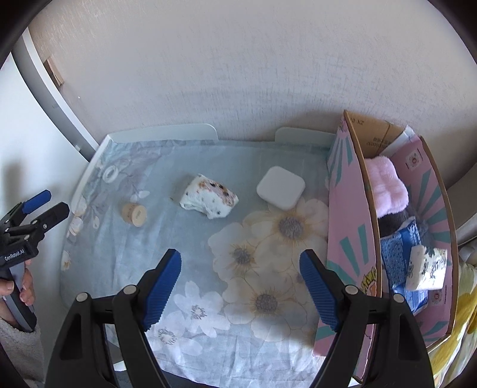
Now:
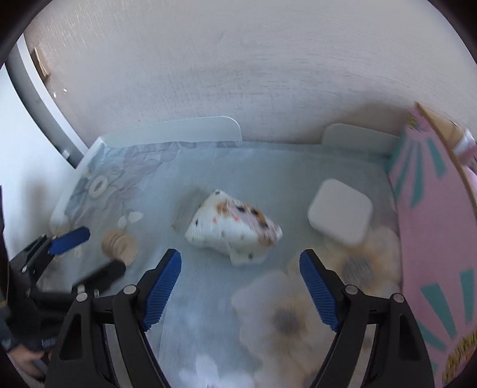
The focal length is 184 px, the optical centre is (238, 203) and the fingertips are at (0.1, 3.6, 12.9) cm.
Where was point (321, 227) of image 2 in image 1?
[265, 197]
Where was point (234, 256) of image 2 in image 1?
[209, 213]
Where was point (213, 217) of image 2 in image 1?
[197, 190]
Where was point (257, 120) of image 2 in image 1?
[228, 125]
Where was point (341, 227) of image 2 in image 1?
[278, 197]
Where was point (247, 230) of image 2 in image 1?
[216, 197]
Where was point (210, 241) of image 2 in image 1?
[195, 205]
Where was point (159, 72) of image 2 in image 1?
[159, 93]
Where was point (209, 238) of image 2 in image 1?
[194, 203]
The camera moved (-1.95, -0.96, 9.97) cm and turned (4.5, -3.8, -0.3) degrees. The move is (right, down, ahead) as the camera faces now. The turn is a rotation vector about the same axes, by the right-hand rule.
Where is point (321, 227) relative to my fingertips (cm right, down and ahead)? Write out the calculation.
In image 1: (265, 197)
Lens distortion: too large to triangulate
Depth by eye ≈ 14.9 cm
Right of the camera ≈ 7.3 cm
Down from the camera ≈ 2.1 cm
Offset = (right, down, depth) - fingertips = (7.3, 2.1, 14.9) - (0.1, 3.6, 12.9) = (7.2, -1.5, 2.0) cm
Between the fingers? no
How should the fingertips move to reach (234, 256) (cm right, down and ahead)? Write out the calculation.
In image 1: (209, 213)
Lens distortion: small
Without the rotation = (209, 213) rotated by (-4.5, 3.8, 0.3) degrees = (221, 227)
Shift in y = 227 - 256 = -29 px
Pixels from centre = 227 - 203 = 24 px
Depth = (focal length · move down - pixels from centre · move ahead) / shift = (184 · (-0.96) - 24 · 9.97) / (-29) = (-176.64 - 239.28) / (-29) = -415.92 / (-29) = 14.3 cm
Right of the camera ≈ -0.3 cm
Down from the camera ≈ 4.3 cm
Offset = (right, down, depth) - fingertips = (-0.3, 4.3, 14.3) - (0.1, 3.6, 12.9) = (-0.4, 0.7, 1.4) cm
Between the fingers? maybe
